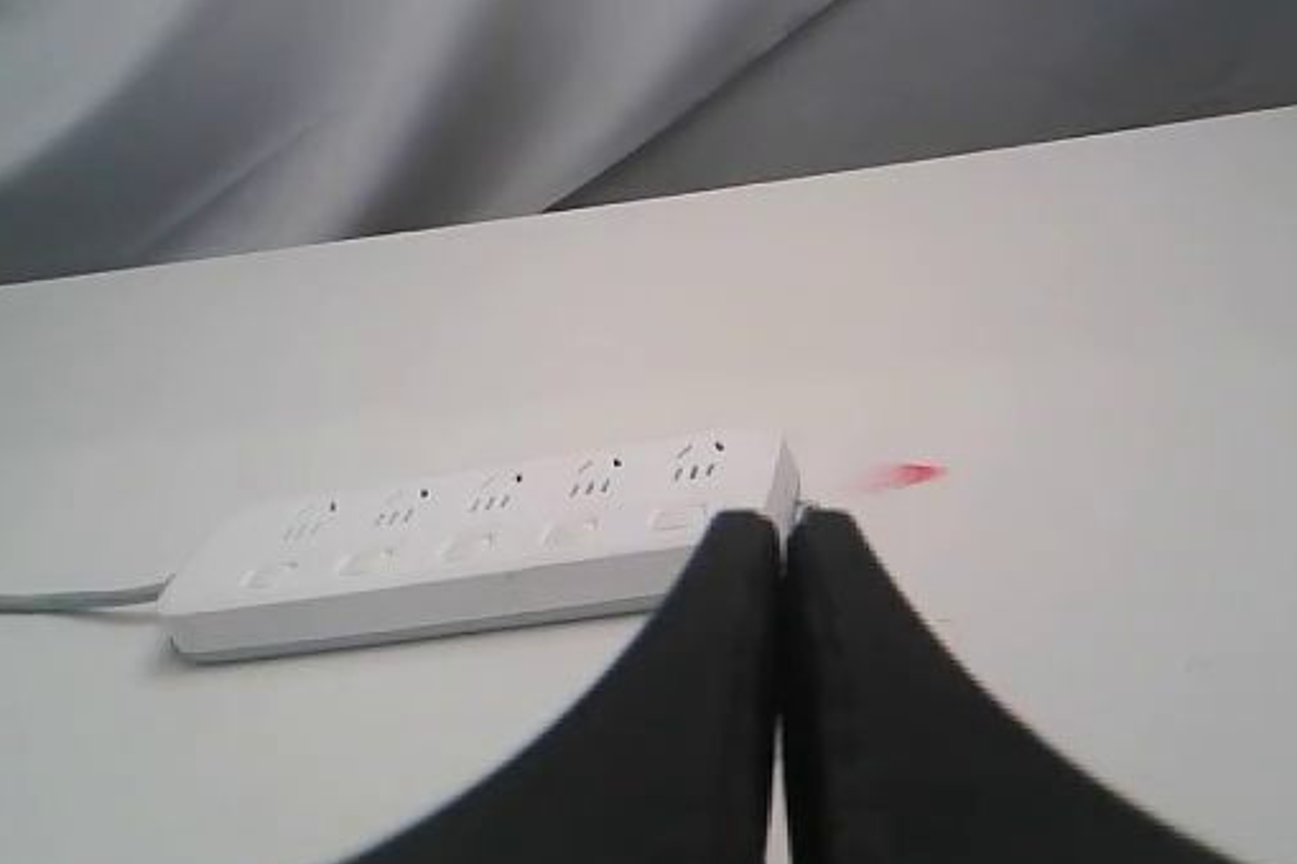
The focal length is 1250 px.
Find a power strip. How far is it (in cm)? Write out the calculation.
Position in the image: (559, 539)
Edges: (158, 604), (794, 501)
Size in pixels = √((794 - 158)² + (604 - 501)²) = 644 px
Physical size ≈ 24.5 cm
Depth = focal length · physical size / size in pixels = 1250 · 24.5 / 644 = 47.6 cm
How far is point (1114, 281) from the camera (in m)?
0.53
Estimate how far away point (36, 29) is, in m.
1.08
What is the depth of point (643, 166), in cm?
98.7
